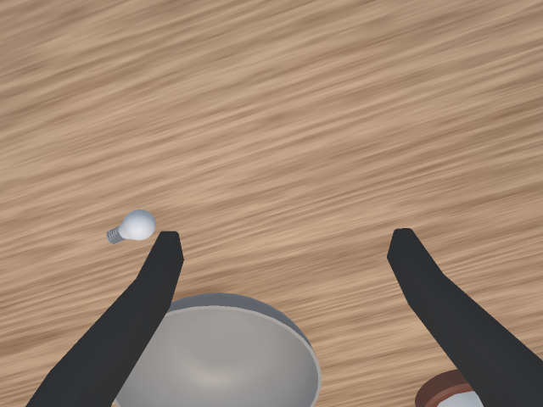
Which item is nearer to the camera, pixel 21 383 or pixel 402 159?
pixel 402 159

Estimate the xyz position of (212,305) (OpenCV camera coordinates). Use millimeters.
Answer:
(-43, 75, 236)

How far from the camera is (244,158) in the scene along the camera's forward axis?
247 millimetres

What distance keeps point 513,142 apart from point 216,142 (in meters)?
0.231

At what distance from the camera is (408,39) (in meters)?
0.217

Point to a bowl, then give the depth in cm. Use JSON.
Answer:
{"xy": [224, 358], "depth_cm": 32.8}

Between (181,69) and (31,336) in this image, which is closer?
(181,69)

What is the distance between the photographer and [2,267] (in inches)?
10.93

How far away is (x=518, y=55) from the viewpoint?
22.5cm

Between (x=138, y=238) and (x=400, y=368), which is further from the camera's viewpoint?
(x=400, y=368)

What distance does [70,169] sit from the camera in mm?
244

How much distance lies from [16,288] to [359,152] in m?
0.321

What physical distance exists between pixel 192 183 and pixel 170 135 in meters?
0.040

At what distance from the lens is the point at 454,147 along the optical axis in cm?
25.0

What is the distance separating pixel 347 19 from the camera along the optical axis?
8.30 inches

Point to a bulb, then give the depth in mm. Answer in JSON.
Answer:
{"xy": [133, 227], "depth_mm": 241}

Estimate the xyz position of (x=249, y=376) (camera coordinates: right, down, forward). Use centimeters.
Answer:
(-2.4, 18.1, 33.5)

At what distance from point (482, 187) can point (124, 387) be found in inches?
13.90

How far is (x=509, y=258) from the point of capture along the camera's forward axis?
11.67 inches
